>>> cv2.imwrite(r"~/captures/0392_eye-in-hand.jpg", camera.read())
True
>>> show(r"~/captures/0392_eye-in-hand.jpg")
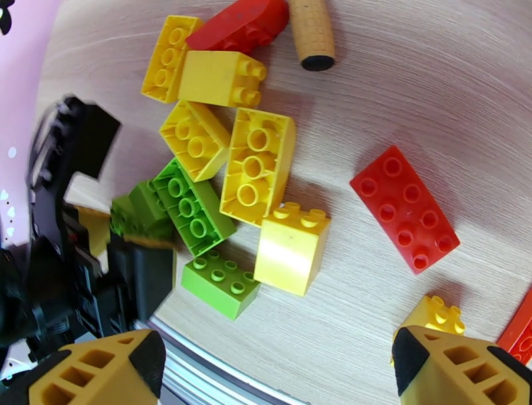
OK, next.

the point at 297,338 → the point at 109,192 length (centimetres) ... 23.0
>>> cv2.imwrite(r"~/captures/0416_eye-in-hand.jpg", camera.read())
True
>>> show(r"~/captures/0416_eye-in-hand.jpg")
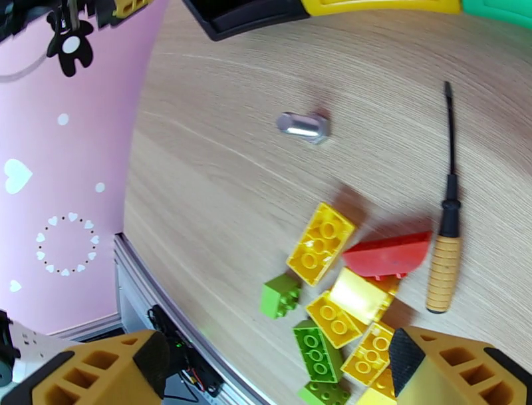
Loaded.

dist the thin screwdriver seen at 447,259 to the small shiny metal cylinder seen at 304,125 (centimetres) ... 13.8
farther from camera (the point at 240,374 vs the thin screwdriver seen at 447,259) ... point at 240,374
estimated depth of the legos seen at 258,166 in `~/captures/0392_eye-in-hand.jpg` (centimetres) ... 16.0
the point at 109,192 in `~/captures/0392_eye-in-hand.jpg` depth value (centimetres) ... 25.4
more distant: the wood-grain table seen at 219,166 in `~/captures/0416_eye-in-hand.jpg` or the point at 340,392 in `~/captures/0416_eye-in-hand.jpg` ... wood-grain table seen at 219,166 in `~/captures/0416_eye-in-hand.jpg`
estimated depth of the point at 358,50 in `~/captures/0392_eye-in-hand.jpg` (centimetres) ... 13.5
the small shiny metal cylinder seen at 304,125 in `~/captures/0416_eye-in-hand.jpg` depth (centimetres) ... 19.6
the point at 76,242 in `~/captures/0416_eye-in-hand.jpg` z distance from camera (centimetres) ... 50.2
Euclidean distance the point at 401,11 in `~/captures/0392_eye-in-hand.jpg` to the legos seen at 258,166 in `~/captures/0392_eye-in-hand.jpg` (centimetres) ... 13.1
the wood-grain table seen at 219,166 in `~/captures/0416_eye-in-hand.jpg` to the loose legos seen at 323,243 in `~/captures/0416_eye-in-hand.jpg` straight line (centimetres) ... 15.3
